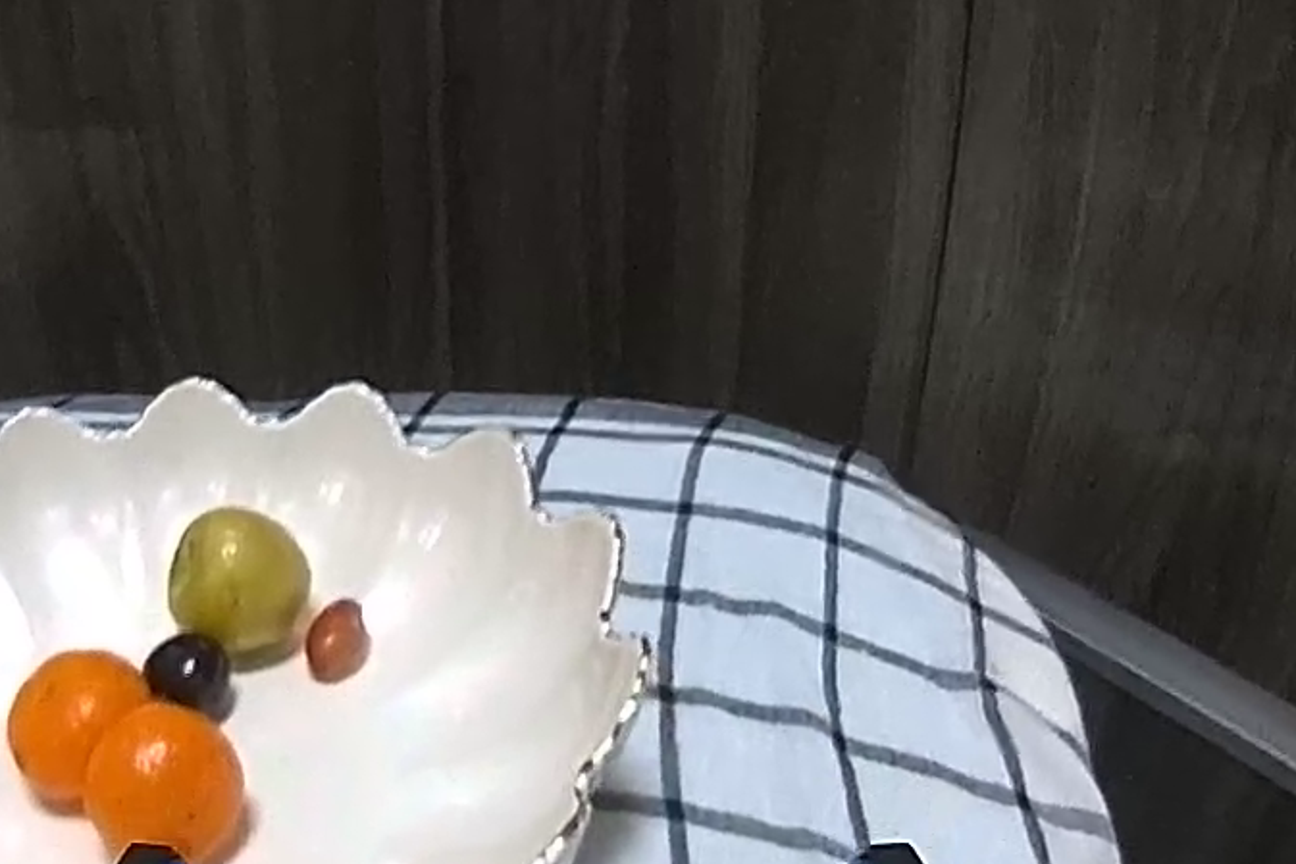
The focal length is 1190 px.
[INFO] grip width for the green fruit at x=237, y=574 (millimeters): 46
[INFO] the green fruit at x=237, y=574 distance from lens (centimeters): 37
